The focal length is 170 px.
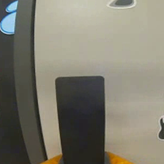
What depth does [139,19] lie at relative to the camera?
0.16m

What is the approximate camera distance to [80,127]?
0.12 meters

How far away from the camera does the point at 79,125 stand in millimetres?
121

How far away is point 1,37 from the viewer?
28.93 inches

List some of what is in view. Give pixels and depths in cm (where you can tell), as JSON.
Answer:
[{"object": "pale cabinet door", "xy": [143, 57]}, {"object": "black upright handle", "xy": [79, 121], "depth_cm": 12.0}]
